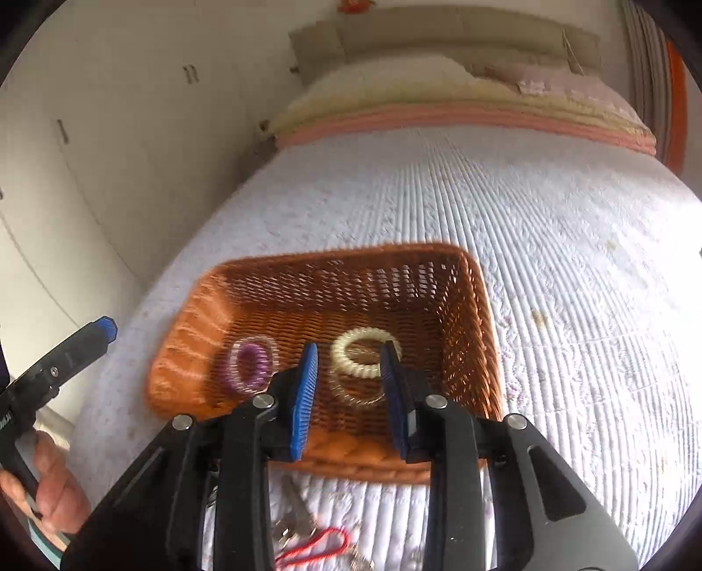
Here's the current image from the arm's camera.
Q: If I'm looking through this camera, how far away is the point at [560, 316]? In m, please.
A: approximately 0.211 m
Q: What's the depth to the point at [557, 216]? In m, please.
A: approximately 0.320 m
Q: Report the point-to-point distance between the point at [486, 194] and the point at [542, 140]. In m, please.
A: approximately 0.515 m
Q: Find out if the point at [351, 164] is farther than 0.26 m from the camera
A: yep
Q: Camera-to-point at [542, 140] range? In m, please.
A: approximately 0.590 m
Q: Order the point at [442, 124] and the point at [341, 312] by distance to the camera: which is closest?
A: the point at [341, 312]
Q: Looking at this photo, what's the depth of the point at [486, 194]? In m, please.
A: approximately 0.396 m
